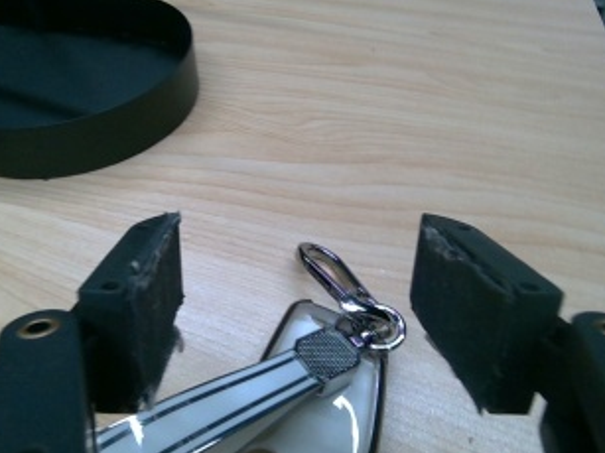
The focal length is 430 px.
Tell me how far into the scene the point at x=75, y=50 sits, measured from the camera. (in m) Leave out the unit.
0.286
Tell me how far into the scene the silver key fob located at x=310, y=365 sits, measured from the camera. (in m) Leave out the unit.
0.122
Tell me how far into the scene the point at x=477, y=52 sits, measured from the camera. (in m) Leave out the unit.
0.306
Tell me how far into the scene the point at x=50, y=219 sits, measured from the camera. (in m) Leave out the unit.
0.185
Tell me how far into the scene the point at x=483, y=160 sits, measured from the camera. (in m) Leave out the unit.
0.226
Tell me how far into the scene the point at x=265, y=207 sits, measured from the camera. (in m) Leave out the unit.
0.196
